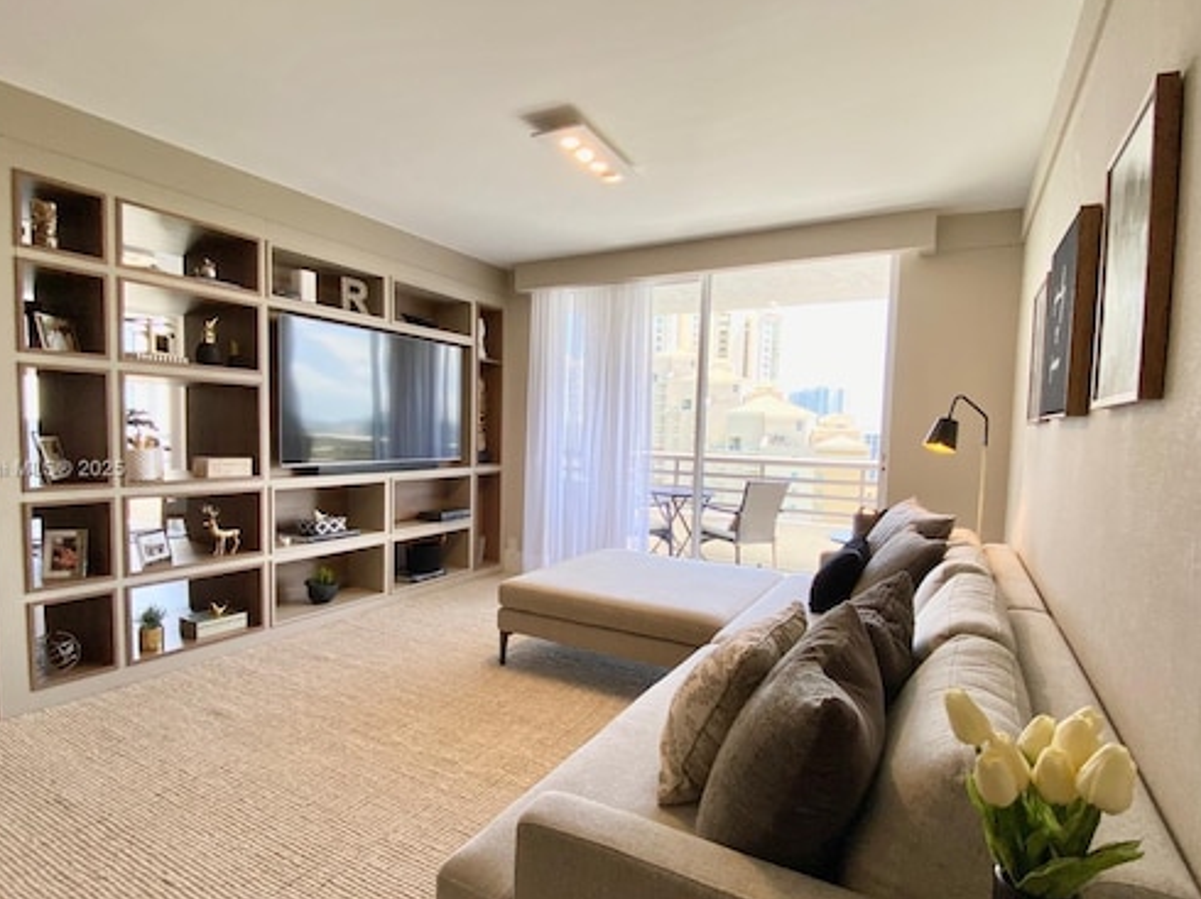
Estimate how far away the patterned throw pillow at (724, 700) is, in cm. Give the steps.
Edges: (794, 601), (664, 808)
True size ≈ 46.9 cm
Size in pixels = √((794 − 664)² + (808 − 601)²) = 244 px
Focal length ≈ 650 px
Depth = focal length × true size / size in pixels = 650 × 46.9 / 244 = 124.9 cm
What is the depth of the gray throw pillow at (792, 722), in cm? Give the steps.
Edges: (850, 604), (746, 854)
True size ≈ 40.2 cm
Size in pixels = √((850 − 746)² + (854 − 604)²) = 271 px
Depth = focal length × true size / size in pixels = 650 × 40.2 / 271 = 96.4 cm
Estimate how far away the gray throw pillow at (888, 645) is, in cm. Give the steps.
Edges: (856, 594), (893, 702)
True size ≈ 23.7 cm
Size in pixels = √((893 − 856)² + (702 − 594)²) = 114 px
Depth = focal length × true size / size in pixels = 650 × 23.7 / 114 = 135.1 cm
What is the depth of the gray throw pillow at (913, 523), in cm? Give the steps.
Edges: (867, 536), (955, 522)
True size ≈ 35.2 cm
Size in pixels = √((955 − 867)² + (536 − 522)²) = 89 px
Depth = focal length × true size / size in pixels = 650 × 35.2 / 89 = 257.1 cm
